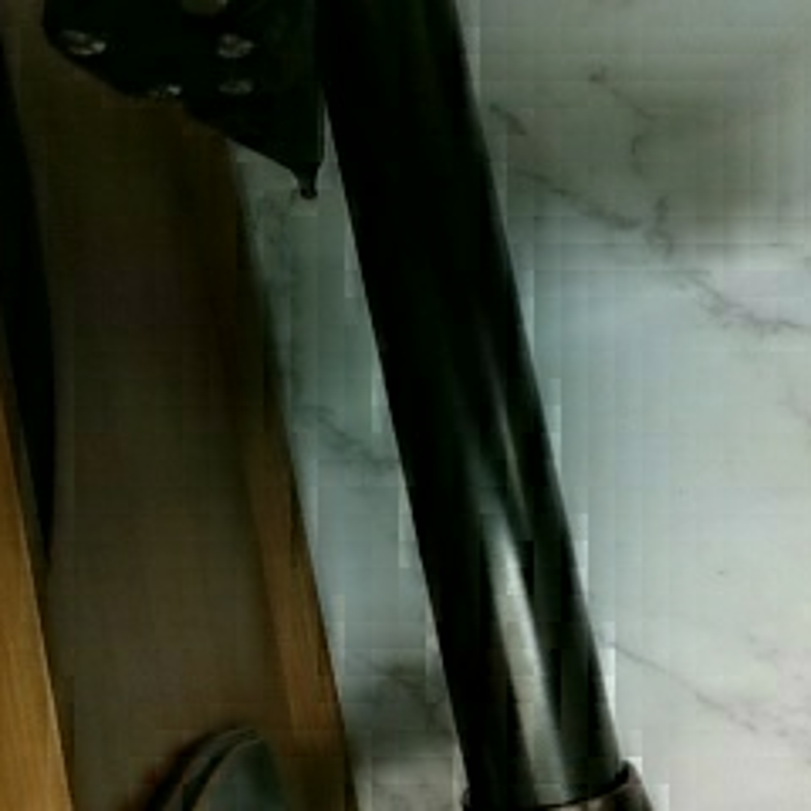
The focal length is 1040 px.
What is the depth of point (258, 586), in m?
0.202
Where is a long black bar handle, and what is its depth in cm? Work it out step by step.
Location: (495, 542)
Opposite edges: (397, 426), (535, 392)
Size in pixels = √((535 - 397)² + (426 - 392)²) = 142 px
True size ≈ 2.0 cm
Distance = focal length · true size / size in pixels = 1040 · 2.0 / 142 = 14.6 cm
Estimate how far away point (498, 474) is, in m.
0.145
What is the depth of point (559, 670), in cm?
14.3
